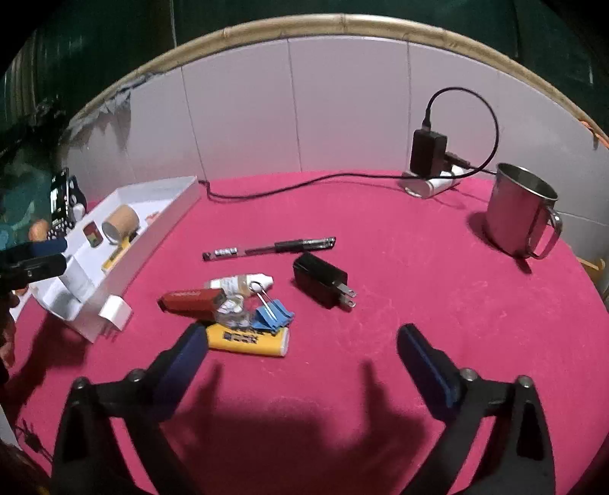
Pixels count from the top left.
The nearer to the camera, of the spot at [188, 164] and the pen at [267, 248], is the pen at [267, 248].
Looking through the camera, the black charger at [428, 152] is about 26.3 centimeters away.
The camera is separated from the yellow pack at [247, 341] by 15.8 centimeters.
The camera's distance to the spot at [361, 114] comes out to 32.9 centimeters.
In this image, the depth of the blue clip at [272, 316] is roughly 16.1 centimeters.
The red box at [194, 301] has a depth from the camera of 16.9 centimeters.
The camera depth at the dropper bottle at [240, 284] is 19.4 centimeters.
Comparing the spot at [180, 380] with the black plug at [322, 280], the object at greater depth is the black plug at [322, 280].
